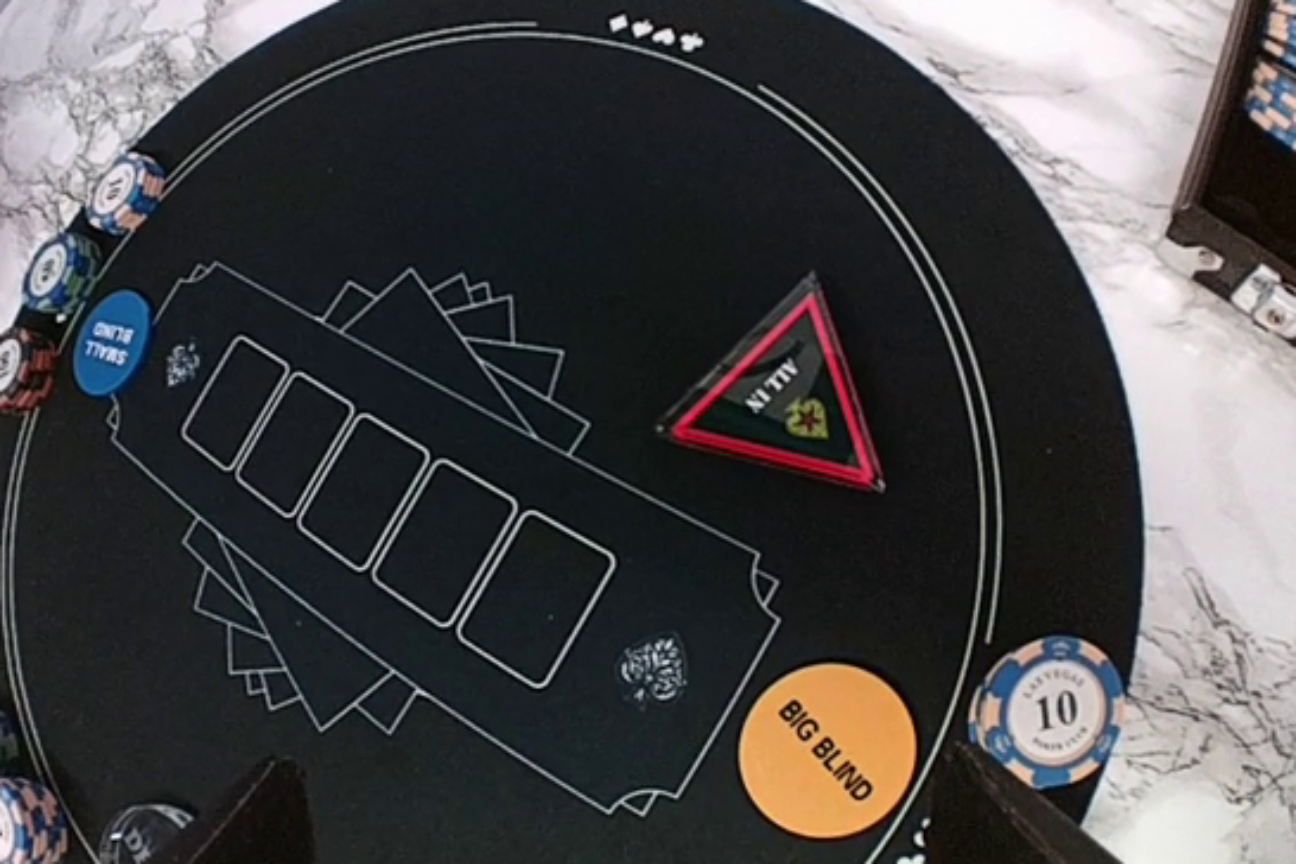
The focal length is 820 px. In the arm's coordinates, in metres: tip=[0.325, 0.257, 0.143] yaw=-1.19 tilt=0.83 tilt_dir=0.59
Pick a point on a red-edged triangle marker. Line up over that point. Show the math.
Red-edged triangle marker: pixel (779, 402)
Going straight down, the gripper lands at: (721, 739)
Gap right in the image ≈ 0.021 m
Gap up in the image ≈ 0.096 m
Image right, in the arm's axes = (cos(yaw), sin(yaw)) = (cos(-1.19), sin(-1.19)) = (0.372, -0.928)
Image up, in the arm's axes = (-sin(yaw), cos(yaw)) = (0.928, 0.372)
Move = gap right · image right + gap up · image up = 0.021 · (0.372, -0.928) + 0.096 · (0.928, 0.372) = (0.097, 0.016) m
Goal = tip + move = (0.325, 0.257) + (0.097, 0.016) = (0.422, 0.273) m
Length of the move = √(0.097² + 0.016²) = 0.098 m
Lined up before moving (within 0.02 m)? 0.098 ≥ 0.02, so no
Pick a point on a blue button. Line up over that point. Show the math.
Blue button: pixel (115, 335)
Going straight down, the gripper lands at: (721, 739)
Gap right in the image ≈ -0.250 m
Gap up in the image ≈ 0.150 m
Image right, in the arm's axes = (cos(yaw), sin(yaw)) = (cos(-1.19), sin(-1.19)) = (0.372, -0.928)
Image up, in the arm's axes = (-sin(yaw), cos(yaw)) = (0.928, 0.372)
Move = gap right · image right + gap up · image up = -0.250 · (0.372, -0.928) + 0.150 · (0.928, 0.372) = (0.046, 0.288) m
Goal = tip + move = (0.325, 0.257) + (0.046, 0.288) = (0.371, 0.545) m
Length of the move = √(0.046² + 0.288²) = 0.292 m
Lined up before moving (within 0.02 m)? 0.292 ≥ 0.02, so no
